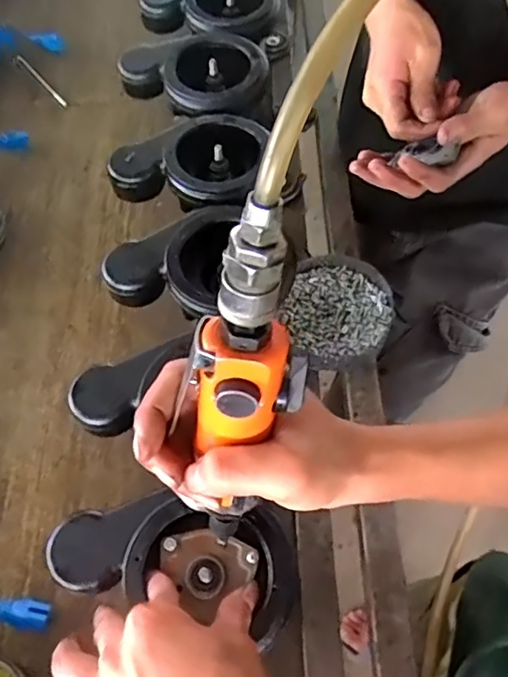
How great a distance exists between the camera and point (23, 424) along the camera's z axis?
64.2 cm

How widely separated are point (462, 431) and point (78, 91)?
0.85 meters

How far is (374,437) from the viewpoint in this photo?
30.5cm

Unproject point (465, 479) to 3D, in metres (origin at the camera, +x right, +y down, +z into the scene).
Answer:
(0.117, 0.078, 0.315)

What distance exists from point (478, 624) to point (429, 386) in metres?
0.32

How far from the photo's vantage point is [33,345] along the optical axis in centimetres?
68.8

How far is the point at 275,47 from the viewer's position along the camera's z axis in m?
0.94

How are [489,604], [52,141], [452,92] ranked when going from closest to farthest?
[489,604]
[452,92]
[52,141]

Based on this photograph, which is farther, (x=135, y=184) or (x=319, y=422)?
(x=135, y=184)

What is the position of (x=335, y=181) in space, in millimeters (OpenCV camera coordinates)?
(122, -233, 854)

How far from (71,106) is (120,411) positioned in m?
0.66

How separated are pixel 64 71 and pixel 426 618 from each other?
0.95 metres

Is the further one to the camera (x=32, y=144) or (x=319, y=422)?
(x=32, y=144)

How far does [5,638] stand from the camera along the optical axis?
53.9cm

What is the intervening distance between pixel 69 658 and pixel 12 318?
47.4 centimetres

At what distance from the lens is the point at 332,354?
2.100ft

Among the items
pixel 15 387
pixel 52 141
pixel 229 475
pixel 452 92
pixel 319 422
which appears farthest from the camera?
pixel 52 141

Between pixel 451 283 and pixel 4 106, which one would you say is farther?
pixel 4 106

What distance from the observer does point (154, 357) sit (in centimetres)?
45.9

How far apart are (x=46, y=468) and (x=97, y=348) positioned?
15.1cm

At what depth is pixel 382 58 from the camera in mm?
503

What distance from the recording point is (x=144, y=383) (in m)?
0.46

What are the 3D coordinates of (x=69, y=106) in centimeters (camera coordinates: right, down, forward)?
(-29.4, -37.1, 91.8)
